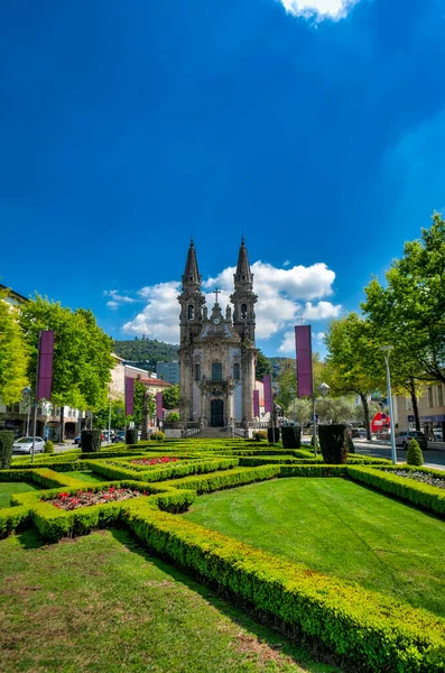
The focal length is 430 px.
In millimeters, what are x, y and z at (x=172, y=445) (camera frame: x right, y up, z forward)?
(-3418, -7405, 29016)

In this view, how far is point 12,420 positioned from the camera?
4747 cm

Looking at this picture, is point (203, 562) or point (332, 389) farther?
point (332, 389)

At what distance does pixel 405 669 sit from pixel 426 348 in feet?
95.6

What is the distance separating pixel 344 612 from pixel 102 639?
2.66 meters

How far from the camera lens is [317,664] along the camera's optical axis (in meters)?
4.32

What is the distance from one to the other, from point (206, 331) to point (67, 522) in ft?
161

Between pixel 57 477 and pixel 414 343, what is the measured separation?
23.3m

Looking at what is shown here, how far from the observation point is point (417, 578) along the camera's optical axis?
639cm

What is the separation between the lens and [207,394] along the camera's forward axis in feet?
180

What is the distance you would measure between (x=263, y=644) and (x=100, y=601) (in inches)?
90.4

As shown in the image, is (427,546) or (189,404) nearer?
(427,546)

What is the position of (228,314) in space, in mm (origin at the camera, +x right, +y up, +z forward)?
(746, 2909, 57000)

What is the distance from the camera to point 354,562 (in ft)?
23.0

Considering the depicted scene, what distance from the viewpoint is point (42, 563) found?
7211 millimetres

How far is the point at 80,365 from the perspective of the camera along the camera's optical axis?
39500 millimetres

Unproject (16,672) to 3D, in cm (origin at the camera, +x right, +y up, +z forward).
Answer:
(-202, -329, 419)

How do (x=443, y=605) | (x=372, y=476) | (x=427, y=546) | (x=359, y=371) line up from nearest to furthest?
(x=443, y=605) < (x=427, y=546) < (x=372, y=476) < (x=359, y=371)

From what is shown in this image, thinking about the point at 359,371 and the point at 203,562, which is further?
the point at 359,371

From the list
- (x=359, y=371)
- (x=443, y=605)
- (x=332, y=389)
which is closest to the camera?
(x=443, y=605)

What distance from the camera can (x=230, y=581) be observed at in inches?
227

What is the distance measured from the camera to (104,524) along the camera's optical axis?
932 cm

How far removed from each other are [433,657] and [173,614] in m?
3.02
